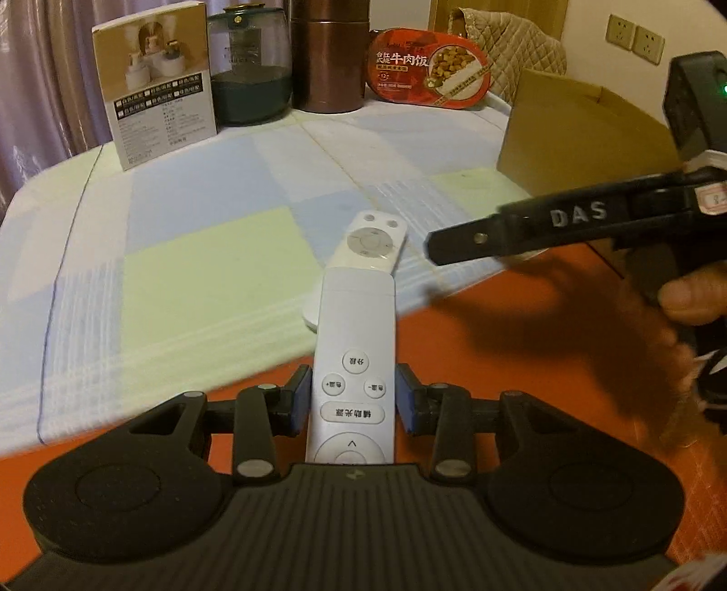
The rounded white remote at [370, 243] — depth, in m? 0.24 metres
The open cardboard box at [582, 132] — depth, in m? 0.23 metres
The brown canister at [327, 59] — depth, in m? 0.38 metres
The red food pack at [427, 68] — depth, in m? 0.44 metres
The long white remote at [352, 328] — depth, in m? 0.16 metres
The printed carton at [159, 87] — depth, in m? 0.28 metres
